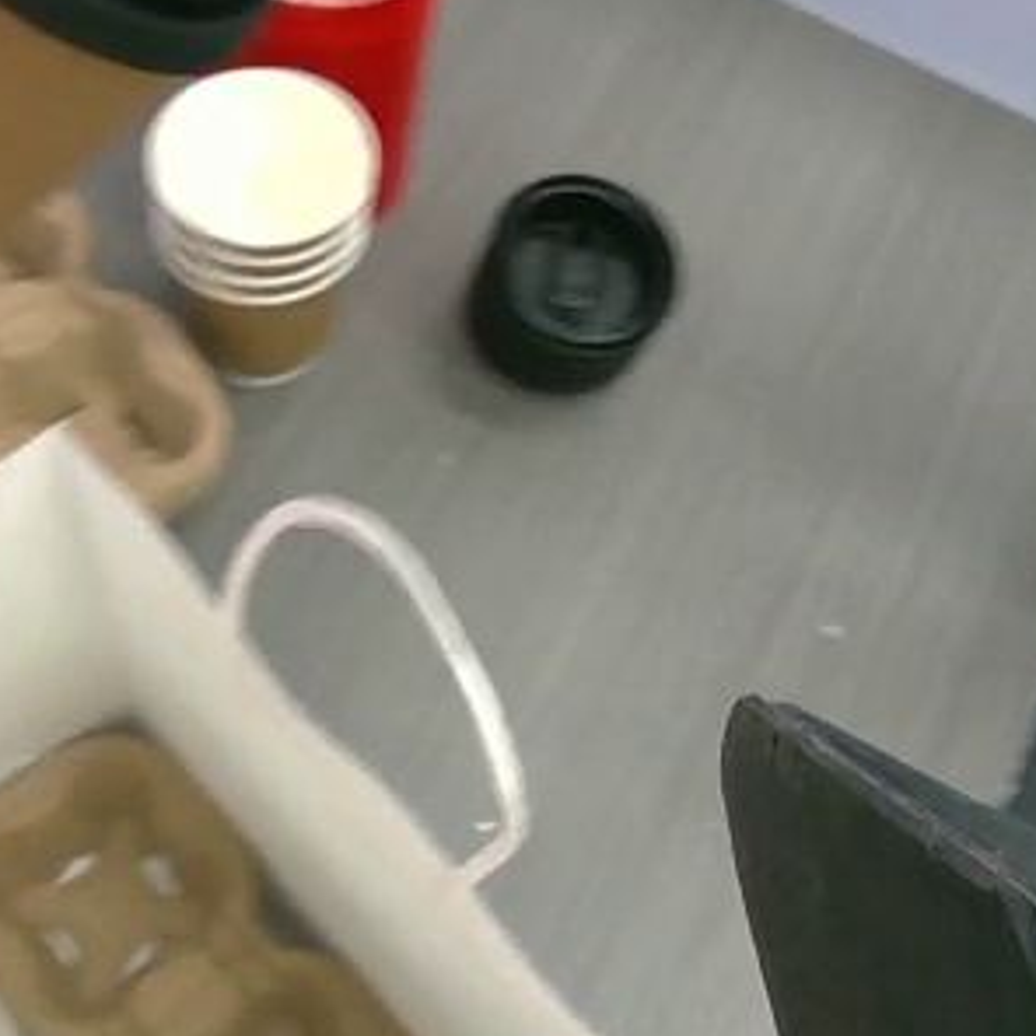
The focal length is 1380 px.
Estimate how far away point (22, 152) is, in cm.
23.0
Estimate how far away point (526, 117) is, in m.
0.738
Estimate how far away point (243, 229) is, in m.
0.534
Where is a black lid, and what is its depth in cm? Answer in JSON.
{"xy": [575, 281], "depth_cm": 63.5}
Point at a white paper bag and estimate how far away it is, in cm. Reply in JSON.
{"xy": [29, 603], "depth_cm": 41.2}
